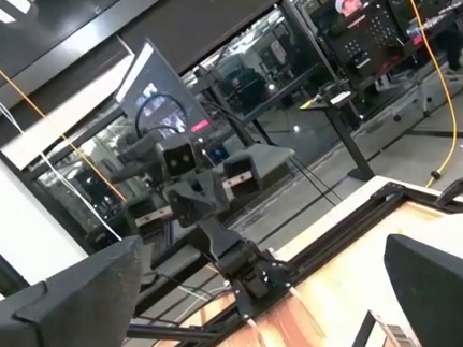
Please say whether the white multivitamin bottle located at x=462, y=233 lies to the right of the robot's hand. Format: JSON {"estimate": true}
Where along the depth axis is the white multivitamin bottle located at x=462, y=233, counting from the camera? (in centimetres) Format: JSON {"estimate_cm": 20.0}
